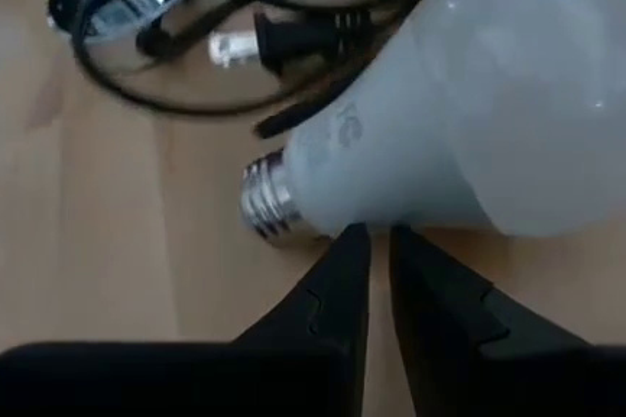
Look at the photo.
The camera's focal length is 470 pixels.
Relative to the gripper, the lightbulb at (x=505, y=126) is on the right.
